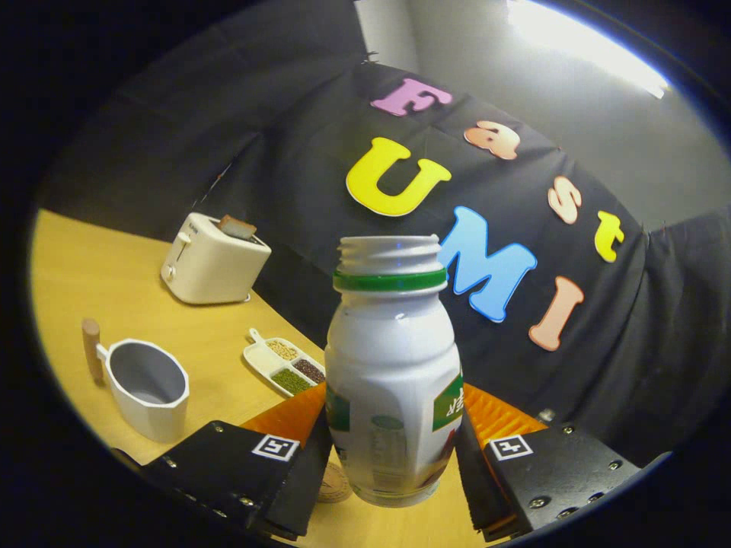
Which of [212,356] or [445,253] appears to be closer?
[212,356]

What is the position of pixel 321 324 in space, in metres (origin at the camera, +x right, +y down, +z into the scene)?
(-0.148, 0.190, 0.805)

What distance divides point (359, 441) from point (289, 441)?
0.031 m

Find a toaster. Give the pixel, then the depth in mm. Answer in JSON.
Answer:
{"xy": [212, 262], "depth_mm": 435}

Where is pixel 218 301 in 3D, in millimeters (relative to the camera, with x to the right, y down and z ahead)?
(-334, 67, 492)

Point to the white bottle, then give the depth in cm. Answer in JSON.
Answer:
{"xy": [392, 373], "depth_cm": 7.7}

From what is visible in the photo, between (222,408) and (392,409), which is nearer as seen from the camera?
(392,409)

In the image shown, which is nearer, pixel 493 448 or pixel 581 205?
pixel 493 448

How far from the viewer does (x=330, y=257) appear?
83.0 centimetres

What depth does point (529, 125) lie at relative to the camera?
2.536ft

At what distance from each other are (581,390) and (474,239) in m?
0.812

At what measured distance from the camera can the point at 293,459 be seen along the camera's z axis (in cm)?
5.8

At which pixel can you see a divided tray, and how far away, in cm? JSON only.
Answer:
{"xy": [285, 367], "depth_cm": 42.4}

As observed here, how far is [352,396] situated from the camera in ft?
0.268

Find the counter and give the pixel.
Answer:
[132,297]

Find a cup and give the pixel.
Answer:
(146, 388)

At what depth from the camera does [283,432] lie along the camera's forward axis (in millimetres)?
79

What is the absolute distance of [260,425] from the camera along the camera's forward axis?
8.2 cm

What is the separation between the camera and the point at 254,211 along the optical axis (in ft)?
2.989

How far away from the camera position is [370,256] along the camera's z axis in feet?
0.278

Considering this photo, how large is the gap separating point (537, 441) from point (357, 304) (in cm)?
9.1

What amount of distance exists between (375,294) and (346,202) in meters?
0.828
